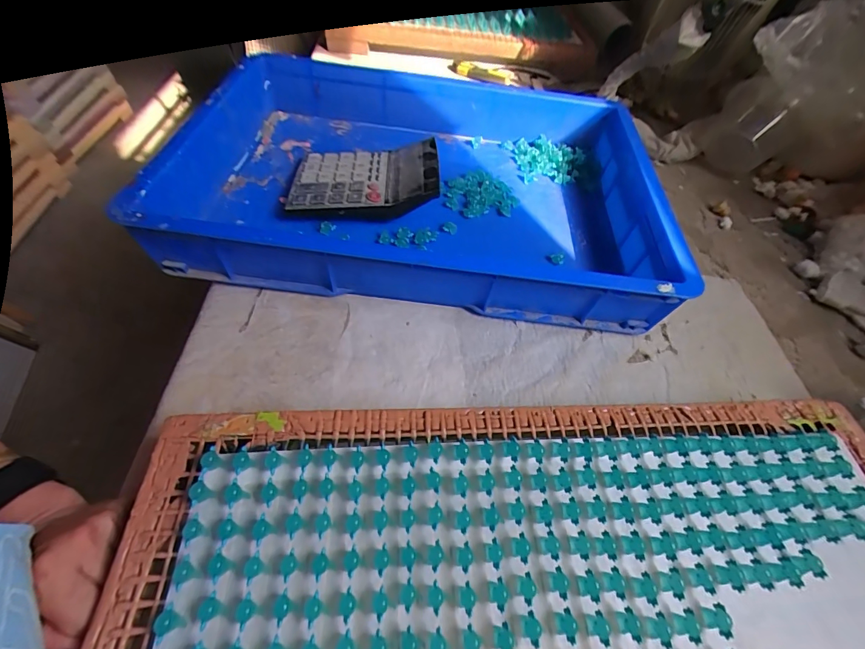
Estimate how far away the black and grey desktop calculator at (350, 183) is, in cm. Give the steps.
Edge pixels: (281, 199), (440, 180)
Real size ≈ 22.9 cm
Apparent size = √((440 - 281)² + (199 - 180)²) = 160 px
Focal length ≈ 380 px
Distance = focal length · real size / apparent size = 380 · 22.9 / 160 = 54.4 cm
